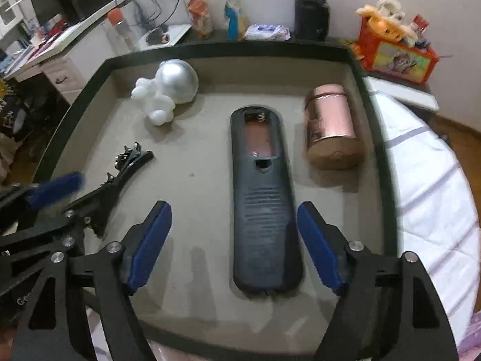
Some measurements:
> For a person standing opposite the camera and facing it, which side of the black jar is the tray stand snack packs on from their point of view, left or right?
right
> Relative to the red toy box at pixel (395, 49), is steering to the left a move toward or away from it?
away from
